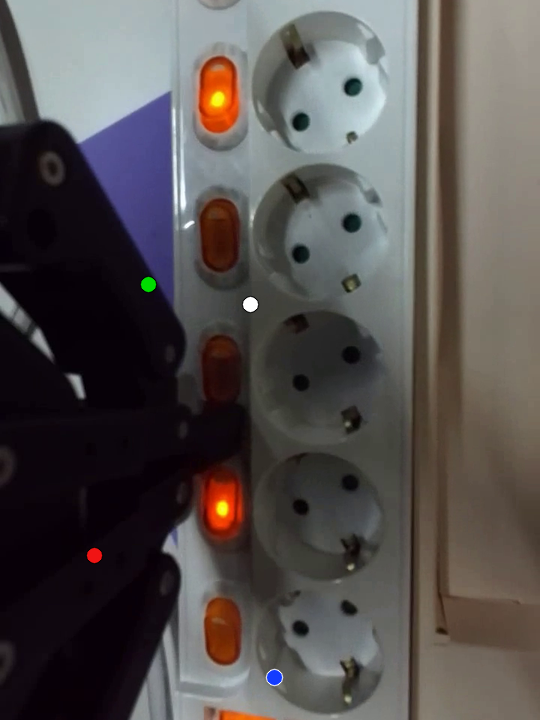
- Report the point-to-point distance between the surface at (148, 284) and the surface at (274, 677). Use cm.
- 12.4 cm
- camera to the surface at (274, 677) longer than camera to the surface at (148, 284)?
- yes
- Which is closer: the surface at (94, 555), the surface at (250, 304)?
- the surface at (94, 555)
